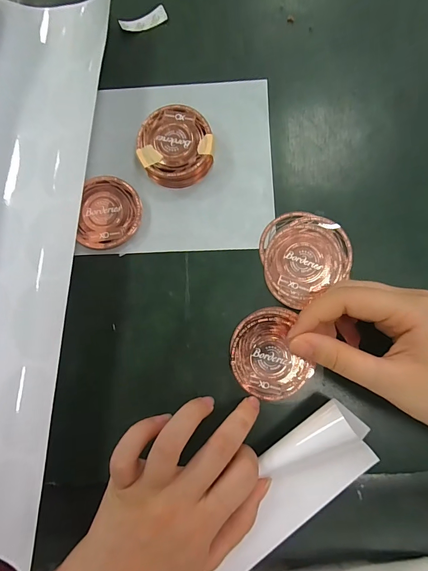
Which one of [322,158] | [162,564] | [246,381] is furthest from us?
[322,158]

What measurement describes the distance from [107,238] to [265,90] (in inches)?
7.38

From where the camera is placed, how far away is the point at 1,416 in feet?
0.804

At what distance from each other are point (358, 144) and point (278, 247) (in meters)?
0.115

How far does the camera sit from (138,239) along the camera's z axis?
0.274 m

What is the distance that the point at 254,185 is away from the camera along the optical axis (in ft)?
0.928

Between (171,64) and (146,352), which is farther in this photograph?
(171,64)

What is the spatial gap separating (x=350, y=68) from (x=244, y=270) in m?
0.208

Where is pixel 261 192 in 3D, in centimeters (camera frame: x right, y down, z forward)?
(4.0, -7.8, 28.2)

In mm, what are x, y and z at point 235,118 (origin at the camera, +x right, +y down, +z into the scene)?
(19, -145, 292)

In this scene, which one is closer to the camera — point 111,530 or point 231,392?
point 111,530

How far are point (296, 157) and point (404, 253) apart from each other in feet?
0.394

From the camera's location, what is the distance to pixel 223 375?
25.6 centimetres

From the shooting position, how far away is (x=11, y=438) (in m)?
0.231

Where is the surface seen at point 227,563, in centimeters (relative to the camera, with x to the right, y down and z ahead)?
(1.0, 20.5, 24.8)

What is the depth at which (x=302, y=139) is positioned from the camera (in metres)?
0.290

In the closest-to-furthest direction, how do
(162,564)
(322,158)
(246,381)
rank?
1. (162,564)
2. (246,381)
3. (322,158)

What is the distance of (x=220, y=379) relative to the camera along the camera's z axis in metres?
0.256

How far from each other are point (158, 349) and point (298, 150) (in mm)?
203

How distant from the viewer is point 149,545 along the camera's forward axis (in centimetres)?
19.4

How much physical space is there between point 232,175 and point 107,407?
0.688 feet

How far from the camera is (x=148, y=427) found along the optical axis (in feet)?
0.669
